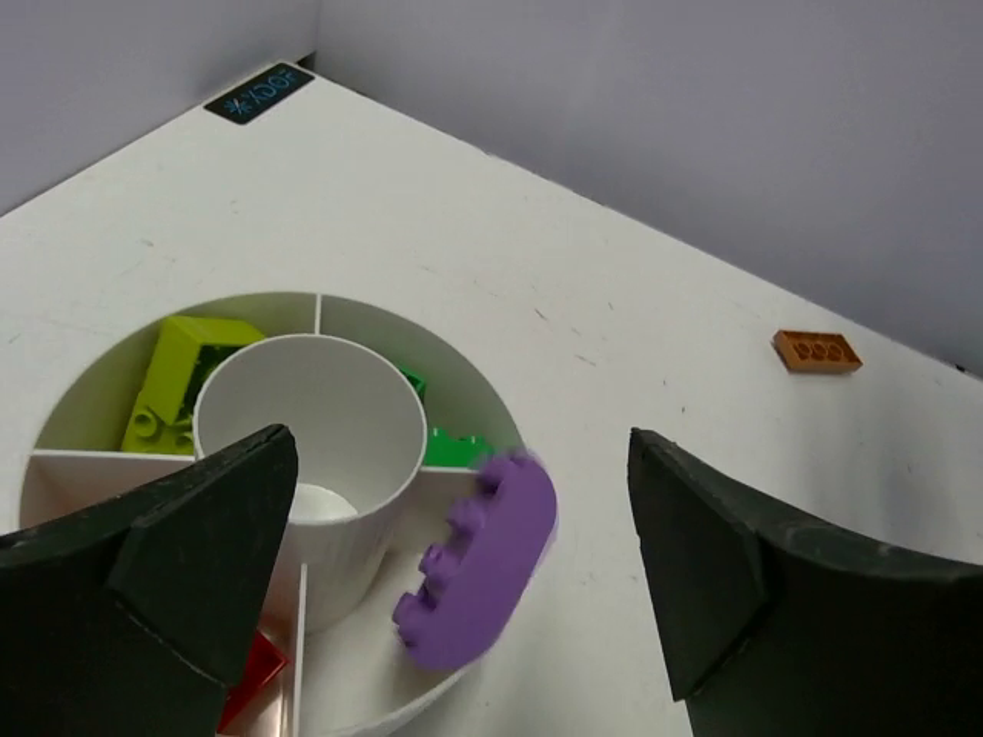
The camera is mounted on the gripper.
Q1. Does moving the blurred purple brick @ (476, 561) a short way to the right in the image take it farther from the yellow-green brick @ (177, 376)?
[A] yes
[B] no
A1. [A]

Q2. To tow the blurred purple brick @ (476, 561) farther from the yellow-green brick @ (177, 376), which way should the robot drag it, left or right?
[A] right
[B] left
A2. [A]

